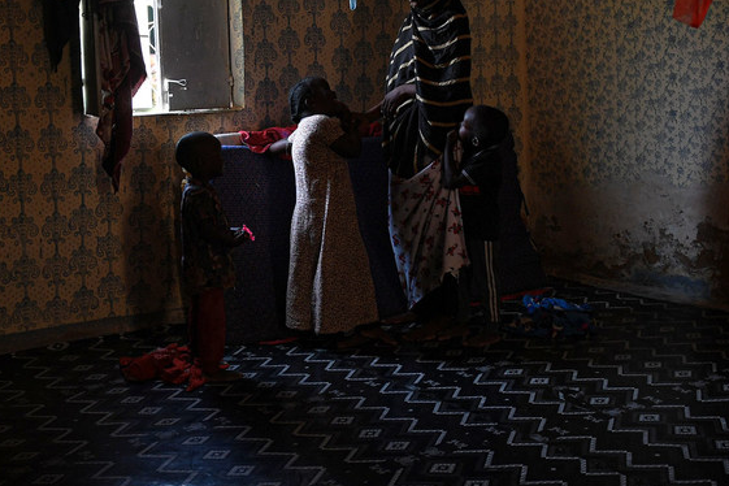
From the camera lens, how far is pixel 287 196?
4.78m

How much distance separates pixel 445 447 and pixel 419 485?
327 millimetres

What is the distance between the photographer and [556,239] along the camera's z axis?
6.15 m

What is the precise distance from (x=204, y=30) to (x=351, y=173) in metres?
1.22

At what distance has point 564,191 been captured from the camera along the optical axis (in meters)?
6.07

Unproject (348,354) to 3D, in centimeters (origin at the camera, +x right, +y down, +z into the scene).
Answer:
(-8, 56, 442)

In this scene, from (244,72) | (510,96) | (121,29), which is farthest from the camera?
(510,96)

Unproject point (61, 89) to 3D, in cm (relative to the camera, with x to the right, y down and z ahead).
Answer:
(-162, -82, 452)

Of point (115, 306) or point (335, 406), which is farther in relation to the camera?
point (115, 306)

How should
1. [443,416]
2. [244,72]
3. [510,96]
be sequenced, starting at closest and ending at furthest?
[443,416] < [244,72] < [510,96]

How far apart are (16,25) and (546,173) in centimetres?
364

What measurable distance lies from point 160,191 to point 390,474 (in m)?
2.49

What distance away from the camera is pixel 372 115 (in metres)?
4.80

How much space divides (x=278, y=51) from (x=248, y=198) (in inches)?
43.0

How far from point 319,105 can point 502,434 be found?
6.30 ft

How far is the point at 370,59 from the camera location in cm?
561

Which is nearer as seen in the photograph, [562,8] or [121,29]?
[121,29]

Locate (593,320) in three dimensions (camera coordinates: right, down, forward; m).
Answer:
(1.26, 0.42, 4.92)

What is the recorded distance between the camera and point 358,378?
4031 mm

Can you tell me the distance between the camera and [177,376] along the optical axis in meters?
4.01

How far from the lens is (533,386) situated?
12.6 ft

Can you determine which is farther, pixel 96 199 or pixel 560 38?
pixel 560 38

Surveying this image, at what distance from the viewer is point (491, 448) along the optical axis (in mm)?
3196
